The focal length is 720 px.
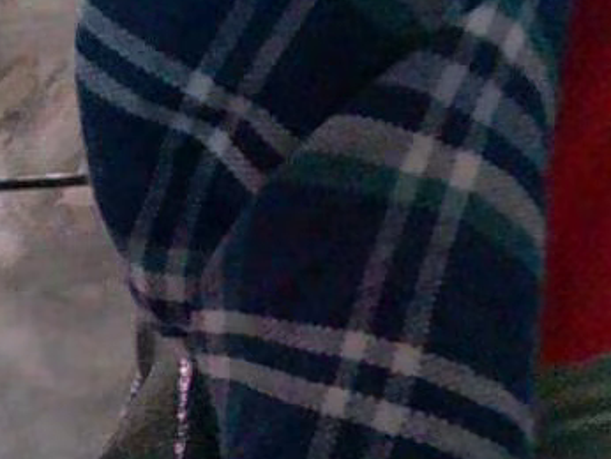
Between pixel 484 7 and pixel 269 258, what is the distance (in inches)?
1.08

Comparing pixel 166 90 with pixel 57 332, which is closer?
pixel 166 90

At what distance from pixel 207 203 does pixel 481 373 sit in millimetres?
27

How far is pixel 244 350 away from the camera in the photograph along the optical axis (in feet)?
0.20

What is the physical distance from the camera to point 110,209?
67 millimetres

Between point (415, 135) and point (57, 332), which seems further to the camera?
point (57, 332)

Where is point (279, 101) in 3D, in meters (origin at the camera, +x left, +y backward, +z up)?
(0.002, -0.062, 0.011)

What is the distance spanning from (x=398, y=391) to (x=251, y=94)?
0.03m

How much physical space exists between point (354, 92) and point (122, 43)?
0.82 inches

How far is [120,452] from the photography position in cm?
6.7

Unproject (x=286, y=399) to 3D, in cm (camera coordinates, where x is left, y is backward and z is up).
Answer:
(0.2, -5.8, -1.4)

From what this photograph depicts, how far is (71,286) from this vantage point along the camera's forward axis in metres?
0.89

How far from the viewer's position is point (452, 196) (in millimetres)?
58

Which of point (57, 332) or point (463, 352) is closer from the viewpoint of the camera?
point (463, 352)

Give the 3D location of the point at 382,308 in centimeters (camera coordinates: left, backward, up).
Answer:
(-0.6, -5.7, -0.6)

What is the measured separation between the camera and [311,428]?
57 mm

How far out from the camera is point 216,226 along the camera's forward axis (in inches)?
2.57

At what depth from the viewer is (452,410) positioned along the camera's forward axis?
0.06 m

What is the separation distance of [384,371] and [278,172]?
19 millimetres

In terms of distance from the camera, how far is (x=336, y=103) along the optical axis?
6.2 centimetres

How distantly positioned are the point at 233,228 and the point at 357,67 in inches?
0.67
